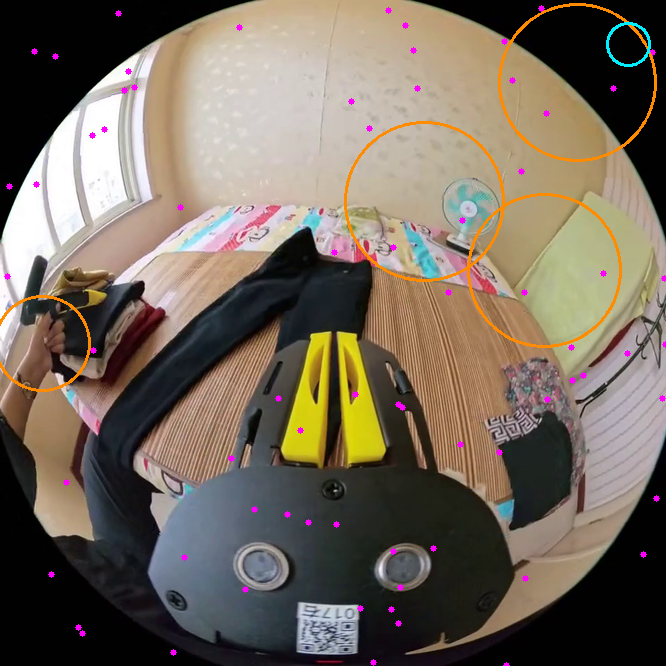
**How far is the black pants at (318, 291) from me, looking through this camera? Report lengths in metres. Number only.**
0.539

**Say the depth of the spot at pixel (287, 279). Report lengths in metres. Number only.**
0.580

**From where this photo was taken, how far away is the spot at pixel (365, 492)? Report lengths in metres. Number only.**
0.044

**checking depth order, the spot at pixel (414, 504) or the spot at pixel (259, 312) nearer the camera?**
spot at pixel (414, 504)

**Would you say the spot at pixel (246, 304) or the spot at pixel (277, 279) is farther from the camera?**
spot at pixel (277, 279)

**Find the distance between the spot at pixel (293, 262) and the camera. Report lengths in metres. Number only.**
0.614

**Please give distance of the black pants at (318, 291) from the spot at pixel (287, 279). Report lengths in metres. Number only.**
0.121

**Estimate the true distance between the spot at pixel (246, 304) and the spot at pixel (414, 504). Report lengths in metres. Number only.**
0.533

